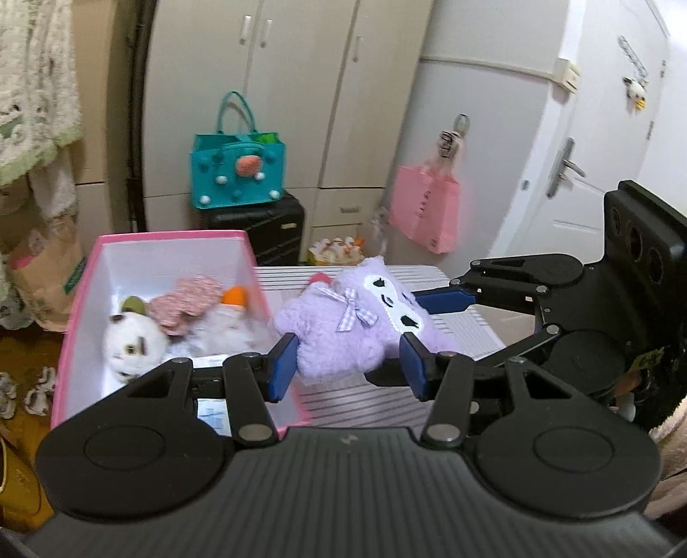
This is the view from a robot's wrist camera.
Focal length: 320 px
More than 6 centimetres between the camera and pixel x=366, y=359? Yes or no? yes
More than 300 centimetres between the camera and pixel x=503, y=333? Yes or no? no
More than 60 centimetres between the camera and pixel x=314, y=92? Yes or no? yes
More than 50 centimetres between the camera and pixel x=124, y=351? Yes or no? no
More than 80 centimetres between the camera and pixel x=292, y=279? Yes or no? no
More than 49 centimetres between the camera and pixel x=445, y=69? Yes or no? yes
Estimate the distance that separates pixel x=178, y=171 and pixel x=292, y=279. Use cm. 74.2
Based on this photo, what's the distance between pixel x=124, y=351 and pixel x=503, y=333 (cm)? 149.5
